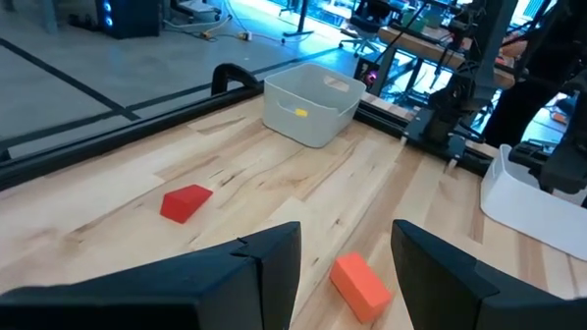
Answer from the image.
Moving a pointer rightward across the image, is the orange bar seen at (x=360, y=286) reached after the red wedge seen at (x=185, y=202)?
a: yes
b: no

a

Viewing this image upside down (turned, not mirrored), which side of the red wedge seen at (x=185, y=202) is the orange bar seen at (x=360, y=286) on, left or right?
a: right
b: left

b

